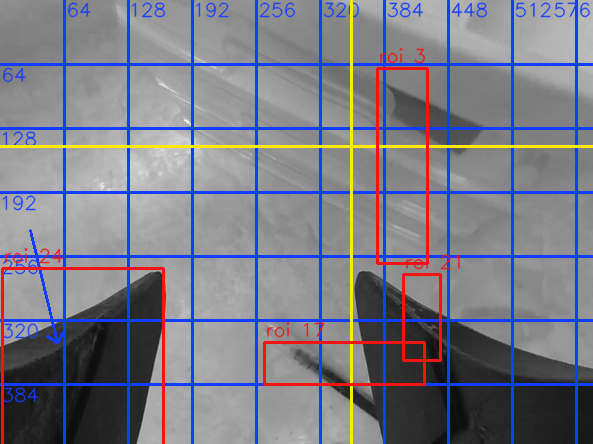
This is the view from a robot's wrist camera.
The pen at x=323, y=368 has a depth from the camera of 306 millimeters.
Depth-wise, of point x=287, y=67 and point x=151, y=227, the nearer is point x=287, y=67.
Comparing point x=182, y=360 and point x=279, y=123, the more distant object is point x=182, y=360.
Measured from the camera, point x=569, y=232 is 327 millimeters away.
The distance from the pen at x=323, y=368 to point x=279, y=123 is 186 millimeters.
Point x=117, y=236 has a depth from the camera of 327 millimeters.
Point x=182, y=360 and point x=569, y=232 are 319 millimeters apart.
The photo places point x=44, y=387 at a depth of 64 millimeters.
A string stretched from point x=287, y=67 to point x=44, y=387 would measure 160 millimeters.
